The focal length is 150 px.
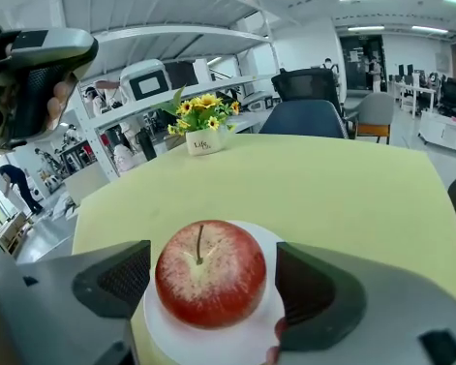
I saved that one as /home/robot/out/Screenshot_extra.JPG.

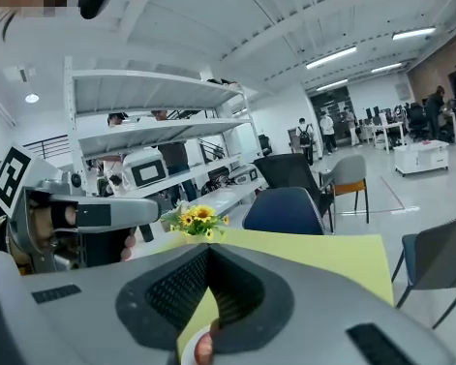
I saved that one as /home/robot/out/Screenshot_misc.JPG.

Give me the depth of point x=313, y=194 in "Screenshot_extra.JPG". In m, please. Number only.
0.215

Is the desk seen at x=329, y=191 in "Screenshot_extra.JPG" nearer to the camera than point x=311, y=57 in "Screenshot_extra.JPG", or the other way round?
desk seen at x=329, y=191 in "Screenshot_extra.JPG"

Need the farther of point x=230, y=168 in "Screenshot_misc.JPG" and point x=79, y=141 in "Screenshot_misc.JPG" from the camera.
point x=230, y=168 in "Screenshot_misc.JPG"

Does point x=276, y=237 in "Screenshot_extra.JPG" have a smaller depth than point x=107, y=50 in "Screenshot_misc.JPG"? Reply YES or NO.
YES.

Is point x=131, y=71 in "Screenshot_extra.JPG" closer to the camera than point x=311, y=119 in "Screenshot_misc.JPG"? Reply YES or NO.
YES.

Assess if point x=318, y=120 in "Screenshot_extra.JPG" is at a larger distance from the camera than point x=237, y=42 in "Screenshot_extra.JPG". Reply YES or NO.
NO.

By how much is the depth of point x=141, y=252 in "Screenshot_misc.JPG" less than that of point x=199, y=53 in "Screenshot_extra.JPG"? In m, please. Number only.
0.457

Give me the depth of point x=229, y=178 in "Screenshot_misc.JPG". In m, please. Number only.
2.167

